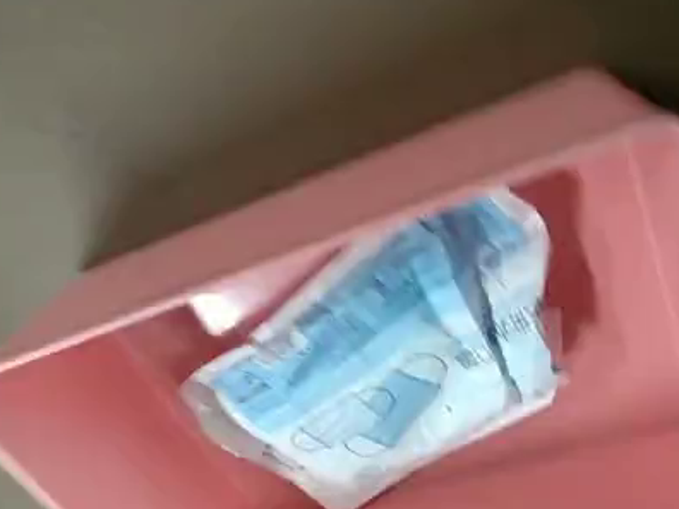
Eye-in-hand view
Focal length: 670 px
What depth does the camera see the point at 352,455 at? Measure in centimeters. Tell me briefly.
Estimated at 39.3 cm.
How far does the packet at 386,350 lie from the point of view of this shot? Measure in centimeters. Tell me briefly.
Maybe 34.6 cm.
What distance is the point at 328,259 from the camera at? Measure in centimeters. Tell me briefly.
I'd say 35.4 cm.
